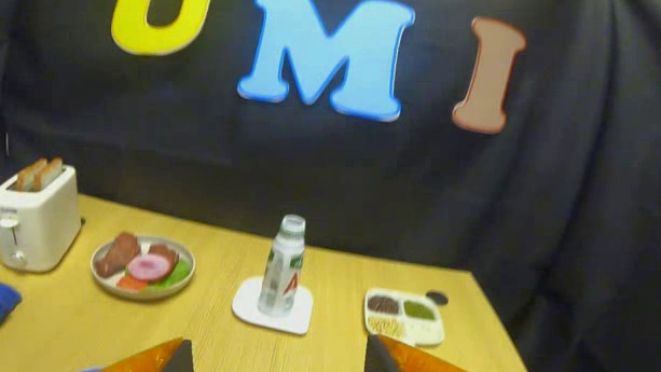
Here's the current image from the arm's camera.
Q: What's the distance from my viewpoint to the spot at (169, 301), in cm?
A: Estimated at 51.8 centimetres.
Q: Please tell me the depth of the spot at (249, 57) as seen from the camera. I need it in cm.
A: The camera is 66.9 centimetres from the spot at (249, 57).
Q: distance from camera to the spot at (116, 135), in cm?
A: Around 73.0 centimetres.
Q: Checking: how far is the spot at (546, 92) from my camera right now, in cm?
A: Its depth is about 66.1 centimetres.
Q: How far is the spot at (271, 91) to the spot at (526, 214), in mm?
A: Approximately 650 millimetres.
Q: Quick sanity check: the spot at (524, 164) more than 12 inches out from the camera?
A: yes
